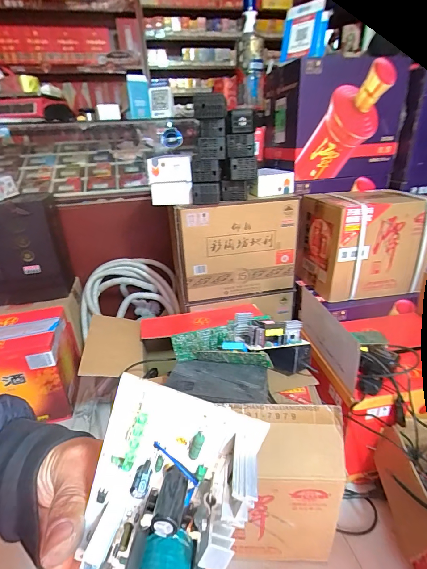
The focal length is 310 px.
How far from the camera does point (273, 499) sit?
53.3 centimetres

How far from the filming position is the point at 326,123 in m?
0.921

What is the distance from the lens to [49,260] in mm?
1074

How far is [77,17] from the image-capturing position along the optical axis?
1773 millimetres

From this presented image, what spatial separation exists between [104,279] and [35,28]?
1626mm

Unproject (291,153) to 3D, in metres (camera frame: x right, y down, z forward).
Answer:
(0.249, -0.417, 0.980)

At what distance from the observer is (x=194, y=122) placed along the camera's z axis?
119.0cm

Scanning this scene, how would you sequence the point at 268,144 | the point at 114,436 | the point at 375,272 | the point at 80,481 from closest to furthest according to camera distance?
the point at 114,436 → the point at 80,481 → the point at 375,272 → the point at 268,144

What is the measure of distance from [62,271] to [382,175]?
3.808 ft

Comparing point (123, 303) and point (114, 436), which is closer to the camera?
point (114, 436)

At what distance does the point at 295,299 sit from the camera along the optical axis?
108.0 centimetres

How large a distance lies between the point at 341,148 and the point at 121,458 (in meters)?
1.069

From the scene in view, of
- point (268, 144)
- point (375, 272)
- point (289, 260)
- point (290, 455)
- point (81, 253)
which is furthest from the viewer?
point (81, 253)

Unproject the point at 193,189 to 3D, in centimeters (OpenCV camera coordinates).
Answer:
(-5.7, -27.1, 87.8)

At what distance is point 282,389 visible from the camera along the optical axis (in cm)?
65.7

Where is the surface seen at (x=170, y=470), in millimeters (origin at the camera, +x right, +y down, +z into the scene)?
(-21, 93, 154)

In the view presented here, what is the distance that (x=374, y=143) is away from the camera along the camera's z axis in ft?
3.219

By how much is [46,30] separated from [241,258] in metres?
1.885

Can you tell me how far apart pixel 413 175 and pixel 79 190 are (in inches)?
47.27

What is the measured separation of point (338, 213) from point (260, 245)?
24.6 cm

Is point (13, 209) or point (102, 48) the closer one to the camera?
point (13, 209)

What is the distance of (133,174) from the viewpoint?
1.289 metres

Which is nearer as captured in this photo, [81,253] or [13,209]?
[13,209]
